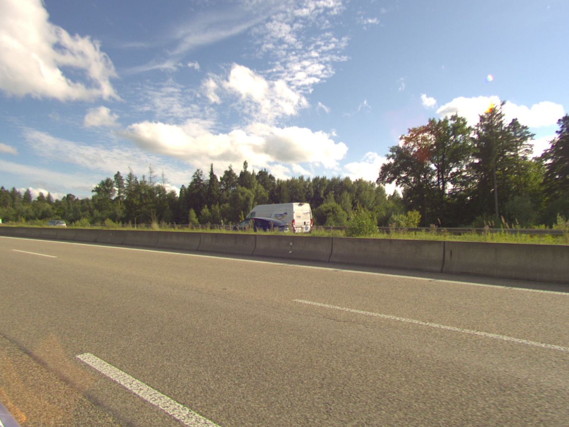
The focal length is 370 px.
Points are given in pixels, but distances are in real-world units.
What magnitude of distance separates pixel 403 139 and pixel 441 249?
68.6 meters

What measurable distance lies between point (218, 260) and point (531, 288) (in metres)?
9.23

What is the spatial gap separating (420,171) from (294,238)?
198ft

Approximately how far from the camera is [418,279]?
345 inches

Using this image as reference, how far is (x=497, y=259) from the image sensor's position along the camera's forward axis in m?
8.94

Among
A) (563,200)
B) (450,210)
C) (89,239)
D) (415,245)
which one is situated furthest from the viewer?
(450,210)

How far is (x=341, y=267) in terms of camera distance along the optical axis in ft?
35.8

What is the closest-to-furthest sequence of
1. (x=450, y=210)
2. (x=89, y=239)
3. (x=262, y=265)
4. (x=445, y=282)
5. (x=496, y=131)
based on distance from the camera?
(x=445, y=282), (x=262, y=265), (x=89, y=239), (x=496, y=131), (x=450, y=210)

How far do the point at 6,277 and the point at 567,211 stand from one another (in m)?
61.7

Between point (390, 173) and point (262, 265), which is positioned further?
point (390, 173)

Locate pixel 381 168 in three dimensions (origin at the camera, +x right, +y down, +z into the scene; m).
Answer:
(18.81, -8.57, 72.67)

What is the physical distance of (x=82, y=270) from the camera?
35.0 feet

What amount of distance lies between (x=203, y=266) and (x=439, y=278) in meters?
6.66

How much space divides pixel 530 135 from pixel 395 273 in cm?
7347

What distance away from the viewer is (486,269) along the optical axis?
8970 mm

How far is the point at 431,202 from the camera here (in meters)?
68.2

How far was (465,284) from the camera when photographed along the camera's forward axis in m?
8.08

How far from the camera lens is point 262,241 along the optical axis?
46.2ft

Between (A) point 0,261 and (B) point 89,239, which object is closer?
(A) point 0,261

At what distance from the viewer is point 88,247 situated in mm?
20245

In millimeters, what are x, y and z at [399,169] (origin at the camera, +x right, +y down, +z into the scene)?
(23180, -8530, 75305)

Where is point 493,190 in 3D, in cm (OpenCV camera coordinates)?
(3597, -381, 6428)

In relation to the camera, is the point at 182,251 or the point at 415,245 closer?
the point at 415,245
